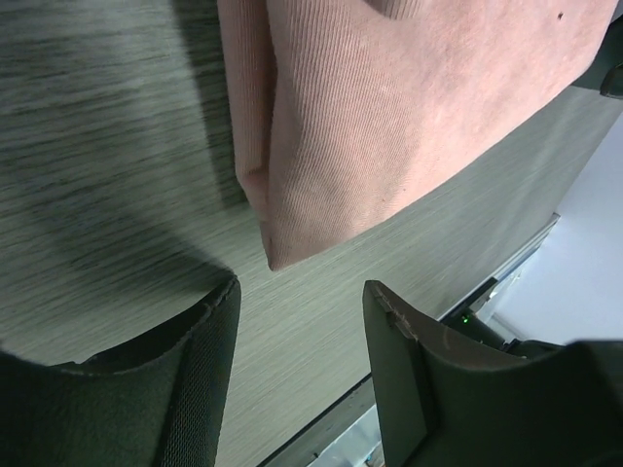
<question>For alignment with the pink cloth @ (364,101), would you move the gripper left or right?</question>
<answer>right</answer>
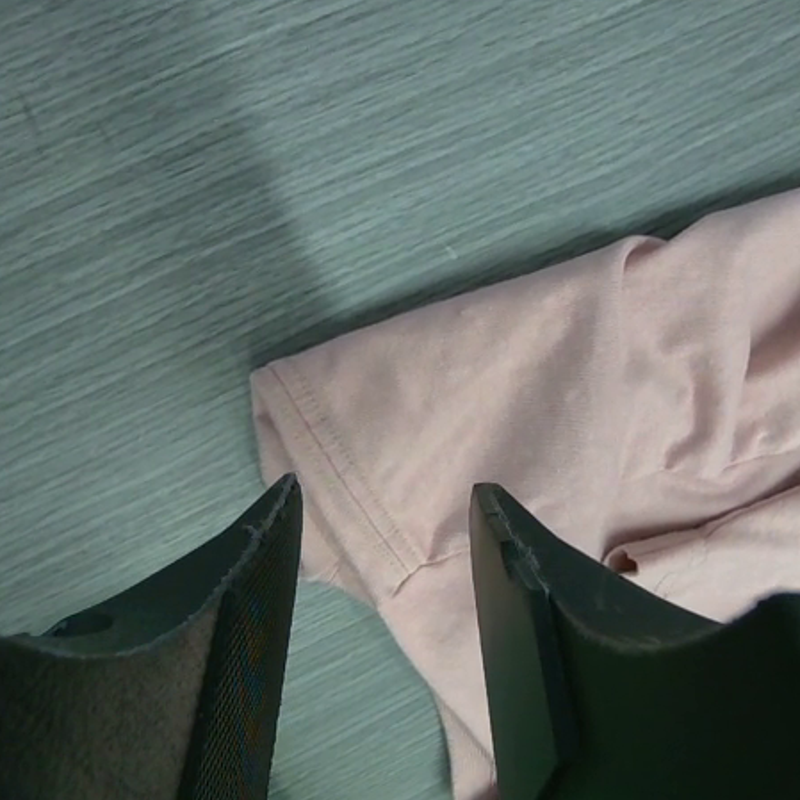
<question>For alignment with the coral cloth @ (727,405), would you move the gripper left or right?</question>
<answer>right</answer>
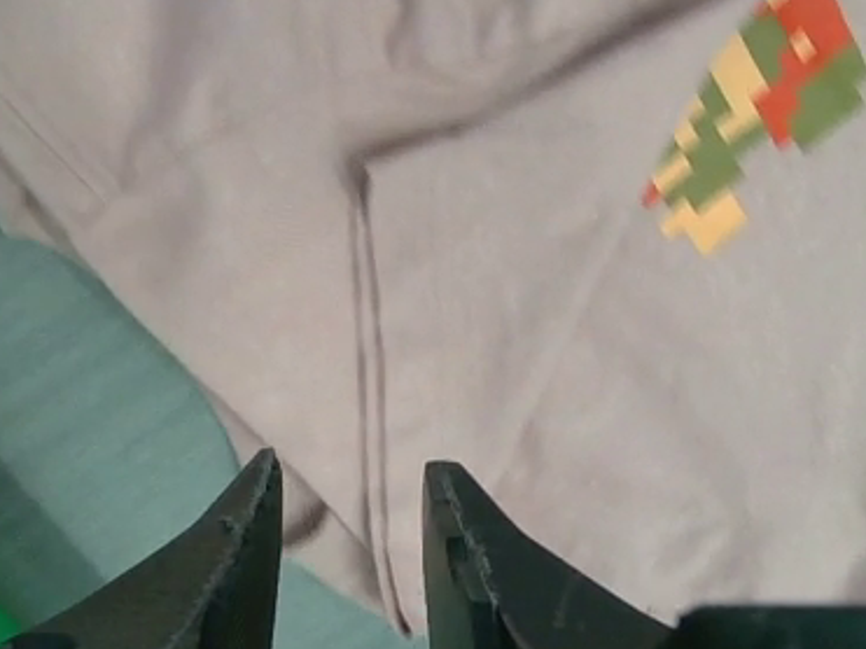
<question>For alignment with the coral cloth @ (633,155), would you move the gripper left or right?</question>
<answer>right</answer>
